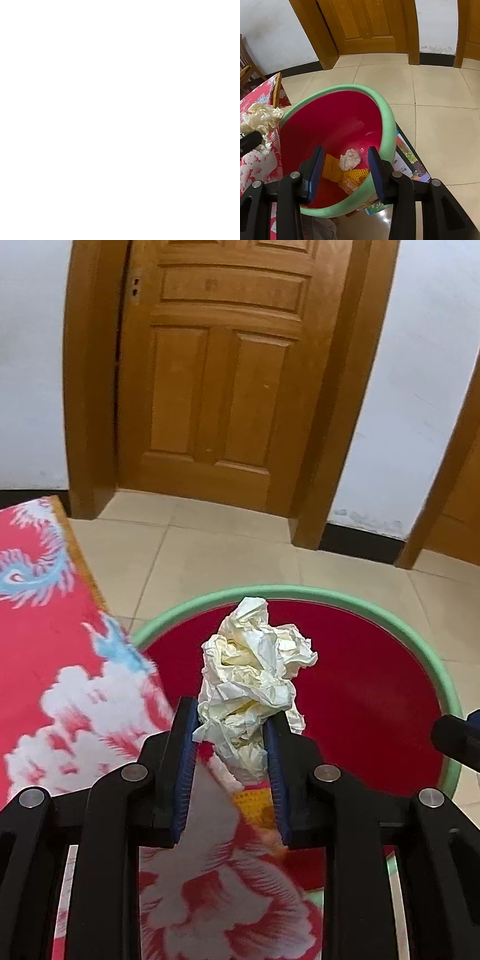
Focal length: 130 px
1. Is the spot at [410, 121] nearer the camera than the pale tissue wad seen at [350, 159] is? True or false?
false
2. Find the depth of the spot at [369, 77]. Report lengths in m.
1.097
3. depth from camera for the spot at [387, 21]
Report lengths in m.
0.968
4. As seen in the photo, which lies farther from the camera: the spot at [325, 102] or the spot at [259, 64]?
spot at [259, 64]
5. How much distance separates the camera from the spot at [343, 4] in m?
0.903
